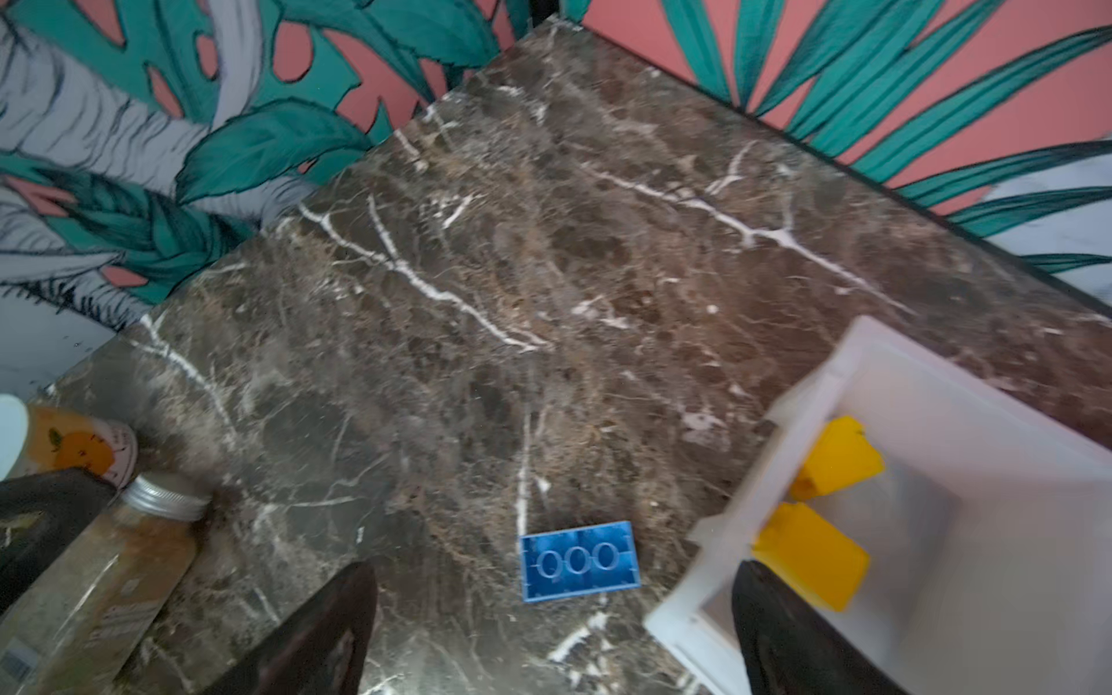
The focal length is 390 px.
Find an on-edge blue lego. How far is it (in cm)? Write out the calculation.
Position in the image: (577, 560)
Edge pixels: (522, 569), (635, 553)
Apparent span = √((635 - 522)² + (569 - 553)²) = 114 px
Real span ≈ 6.5 cm
Distance from the camera = focal length × real span / apparent span = 390 × 6.5 / 114 = 22.2 cm
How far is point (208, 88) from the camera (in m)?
0.325
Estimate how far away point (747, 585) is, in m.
0.085
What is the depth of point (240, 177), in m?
0.376
